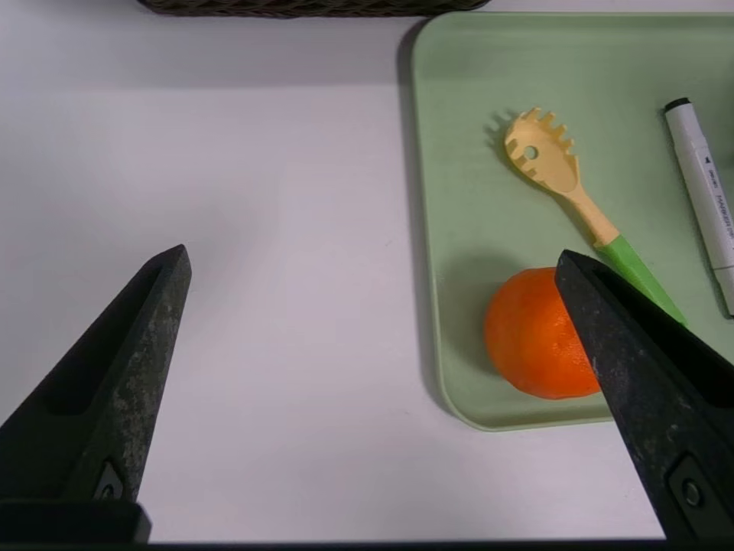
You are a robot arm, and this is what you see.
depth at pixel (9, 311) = 27.5 cm
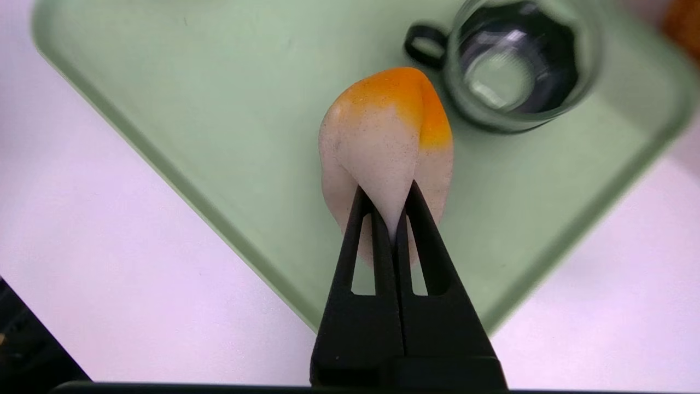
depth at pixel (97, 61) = 25.5 cm
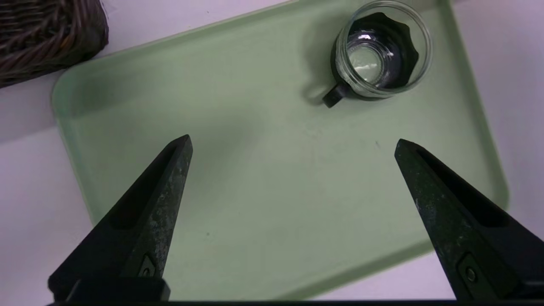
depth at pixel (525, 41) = 28.1 cm
